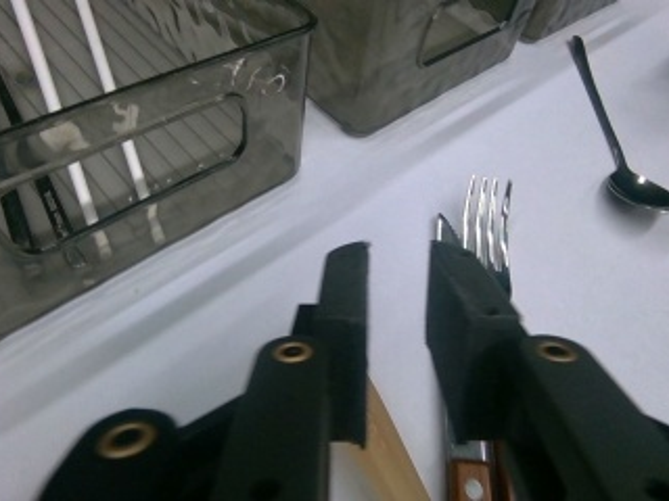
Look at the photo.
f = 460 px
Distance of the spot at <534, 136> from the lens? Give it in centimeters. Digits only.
26.1
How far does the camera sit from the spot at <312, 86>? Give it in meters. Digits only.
0.241
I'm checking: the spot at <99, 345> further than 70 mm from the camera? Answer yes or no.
Yes
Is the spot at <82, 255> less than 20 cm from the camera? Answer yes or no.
Yes
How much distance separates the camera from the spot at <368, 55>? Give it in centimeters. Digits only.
20.0
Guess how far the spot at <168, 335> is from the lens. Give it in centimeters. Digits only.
17.1
